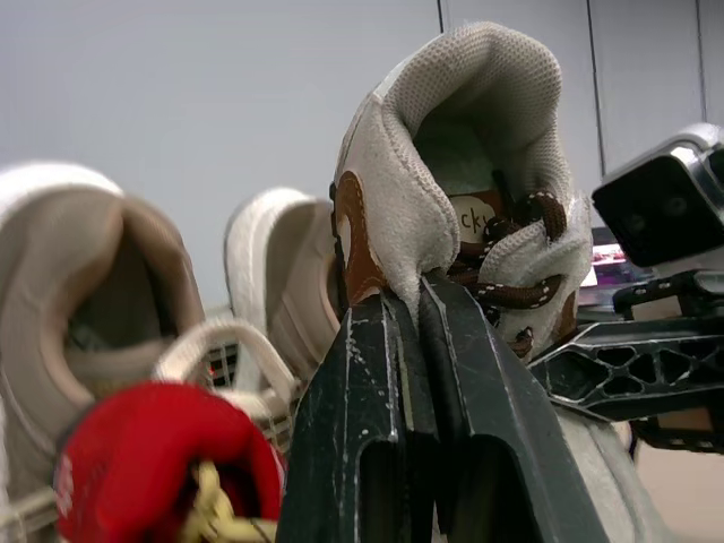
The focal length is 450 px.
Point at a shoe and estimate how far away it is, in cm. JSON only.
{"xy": [164, 464], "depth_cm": 12.9}
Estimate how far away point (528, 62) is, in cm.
9.3
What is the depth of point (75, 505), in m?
0.134
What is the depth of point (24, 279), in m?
0.164
